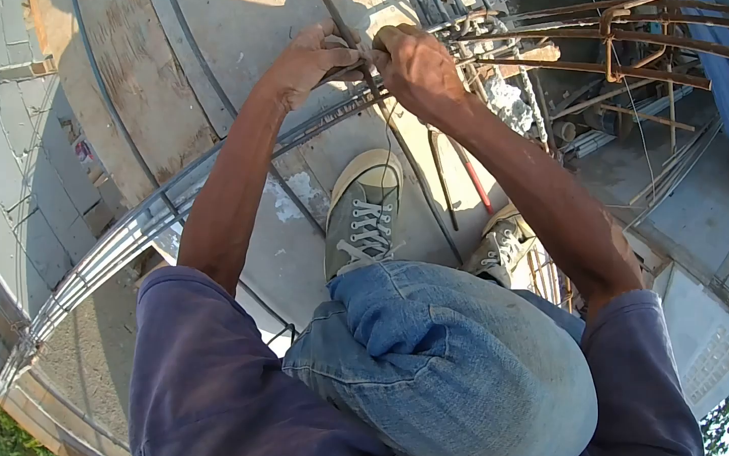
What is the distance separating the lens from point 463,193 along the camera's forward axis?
507mm

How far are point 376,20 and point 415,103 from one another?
19.3cm

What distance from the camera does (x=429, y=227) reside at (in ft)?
1.740

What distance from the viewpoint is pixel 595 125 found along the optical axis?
14.385 ft

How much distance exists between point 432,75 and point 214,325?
291 mm

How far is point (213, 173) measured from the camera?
29.2 centimetres

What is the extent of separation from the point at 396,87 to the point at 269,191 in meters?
0.264

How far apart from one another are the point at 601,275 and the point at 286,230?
448 millimetres

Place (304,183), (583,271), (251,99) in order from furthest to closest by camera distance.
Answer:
1. (304,183)
2. (251,99)
3. (583,271)

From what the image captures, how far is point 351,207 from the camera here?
1.470 ft

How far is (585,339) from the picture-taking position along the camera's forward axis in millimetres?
208

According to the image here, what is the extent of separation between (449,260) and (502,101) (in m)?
0.297

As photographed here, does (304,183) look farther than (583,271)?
Yes

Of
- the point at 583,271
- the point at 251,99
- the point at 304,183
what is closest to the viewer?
the point at 583,271

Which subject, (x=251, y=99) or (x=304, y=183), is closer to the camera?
(x=251, y=99)

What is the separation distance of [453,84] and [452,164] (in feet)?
0.727

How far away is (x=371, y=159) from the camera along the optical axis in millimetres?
423

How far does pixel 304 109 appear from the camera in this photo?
1.407 feet

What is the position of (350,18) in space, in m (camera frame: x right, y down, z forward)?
(-0.024, -0.287, 0.362)

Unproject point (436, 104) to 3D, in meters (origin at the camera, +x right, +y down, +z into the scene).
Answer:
(0.067, -0.115, 0.270)

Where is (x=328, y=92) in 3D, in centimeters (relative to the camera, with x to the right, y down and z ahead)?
(-5.4, -19.3, 41.8)

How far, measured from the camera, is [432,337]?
172mm
